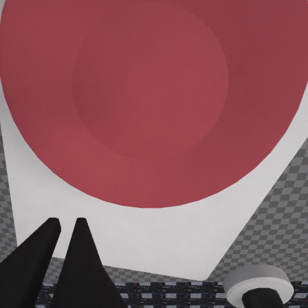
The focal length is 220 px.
Camera distance of the plate near (153, 90)?
(A) 17.8cm
(B) 9.1cm
A
What is the depth value of the spot at pixel (217, 243)?
(A) 60.3cm
(B) 29.0cm
B
What is the depth value of the spot at pixel (196, 152)?
(A) 20.8cm
(B) 5.9cm
(C) 11.1cm
A
Compute the depth of the spot at pixel (269, 148) in camera coordinates.
(A) 5.1cm
(B) 9.8cm
(C) 19.0cm
C
Find the depth of the spot at pixel (231, 260).
(A) 31.0cm
(B) 16.9cm
A
Am I right that the spot at pixel (251, 16) is closer to the camera than the spot at pixel (53, 107), or not?
(A) Yes
(B) No
A
Guess how far the spot at pixel (70, 48) is from the lens.
(A) 15.7cm
(B) 7.8cm
(C) 3.8cm
A
